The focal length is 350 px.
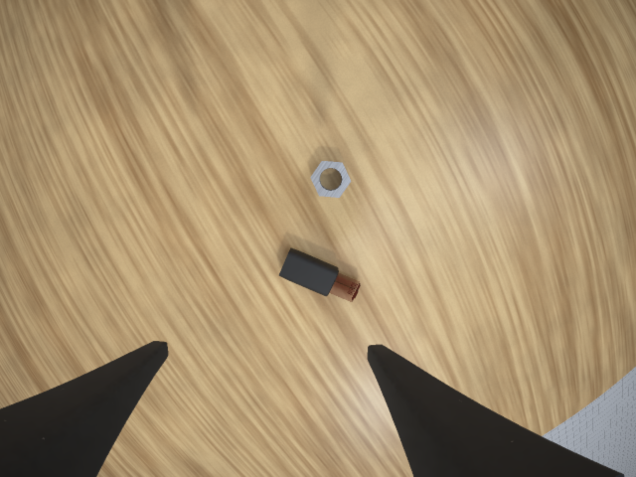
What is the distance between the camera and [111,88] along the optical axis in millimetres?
188

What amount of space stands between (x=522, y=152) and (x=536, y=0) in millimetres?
112

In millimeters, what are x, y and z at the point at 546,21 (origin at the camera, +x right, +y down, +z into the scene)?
(158, -145, 168)

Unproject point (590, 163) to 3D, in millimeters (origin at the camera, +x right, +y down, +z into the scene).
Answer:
(190, -51, 185)

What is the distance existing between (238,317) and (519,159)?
0.204 meters

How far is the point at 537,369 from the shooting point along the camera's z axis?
21.5 centimetres

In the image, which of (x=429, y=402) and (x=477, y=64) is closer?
(x=429, y=402)

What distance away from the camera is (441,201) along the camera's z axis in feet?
0.641

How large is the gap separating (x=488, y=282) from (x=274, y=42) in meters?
0.197

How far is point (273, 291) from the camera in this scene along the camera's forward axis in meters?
0.210

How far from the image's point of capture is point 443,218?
197 mm

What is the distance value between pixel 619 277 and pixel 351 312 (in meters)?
0.217

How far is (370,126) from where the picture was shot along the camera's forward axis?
0.620 ft

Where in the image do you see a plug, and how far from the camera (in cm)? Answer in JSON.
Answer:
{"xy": [318, 275], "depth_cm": 19.4}

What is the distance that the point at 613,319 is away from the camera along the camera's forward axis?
20.6 cm

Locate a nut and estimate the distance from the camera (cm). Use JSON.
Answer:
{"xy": [324, 191], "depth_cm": 18.7}

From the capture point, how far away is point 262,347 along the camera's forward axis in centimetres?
21.8
